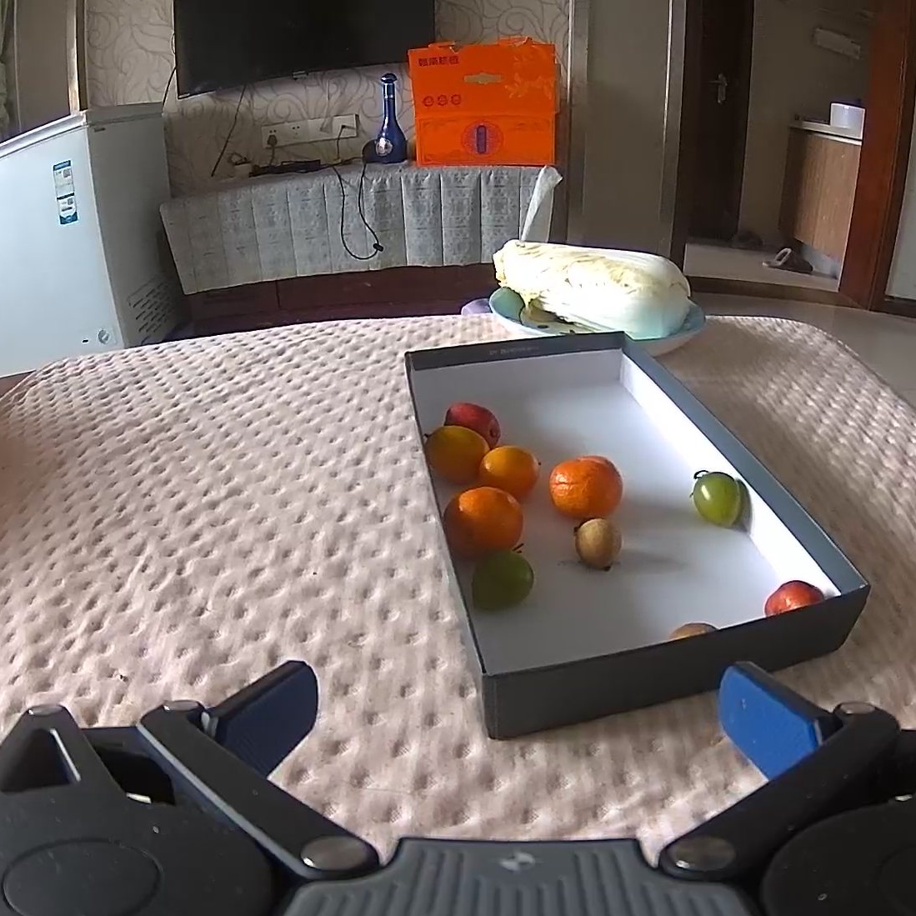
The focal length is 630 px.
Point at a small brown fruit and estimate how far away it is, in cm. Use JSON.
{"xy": [596, 543], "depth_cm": 30.8}
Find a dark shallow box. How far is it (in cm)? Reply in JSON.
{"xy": [789, 509], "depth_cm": 30.2}
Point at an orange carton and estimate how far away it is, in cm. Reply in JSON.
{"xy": [483, 105], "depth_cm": 147.3}
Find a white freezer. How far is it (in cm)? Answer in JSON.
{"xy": [21, 251], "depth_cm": 131.5}
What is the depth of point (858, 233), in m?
2.290
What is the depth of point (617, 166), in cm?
194.0
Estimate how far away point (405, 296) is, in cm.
181.3
